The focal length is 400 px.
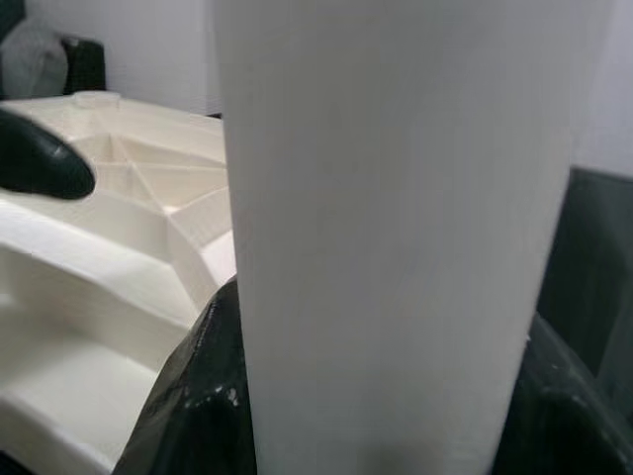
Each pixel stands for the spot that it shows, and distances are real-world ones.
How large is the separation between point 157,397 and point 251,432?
15 mm

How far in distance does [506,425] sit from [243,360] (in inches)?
1.55

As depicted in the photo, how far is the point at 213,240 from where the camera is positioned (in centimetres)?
27.2

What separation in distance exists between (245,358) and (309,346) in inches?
0.45

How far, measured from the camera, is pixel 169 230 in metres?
0.272

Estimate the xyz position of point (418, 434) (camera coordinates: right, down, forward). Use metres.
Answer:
(0.014, 0.028, 0.055)

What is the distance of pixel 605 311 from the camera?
0.245 metres

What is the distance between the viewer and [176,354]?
0.065 meters

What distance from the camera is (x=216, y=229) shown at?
0.284m

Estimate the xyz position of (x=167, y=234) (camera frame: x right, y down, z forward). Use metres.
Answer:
(-0.101, 0.001, 0.271)

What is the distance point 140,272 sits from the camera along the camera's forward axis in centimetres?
23.8

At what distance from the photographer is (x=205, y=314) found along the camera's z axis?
2.74 inches

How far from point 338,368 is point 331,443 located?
0.040 ft

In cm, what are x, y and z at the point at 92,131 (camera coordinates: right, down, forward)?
(-24.0, -10.9, 42.6)

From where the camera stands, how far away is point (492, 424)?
56 millimetres

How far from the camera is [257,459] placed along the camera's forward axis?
0.062 metres

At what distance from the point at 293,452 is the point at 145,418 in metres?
0.022
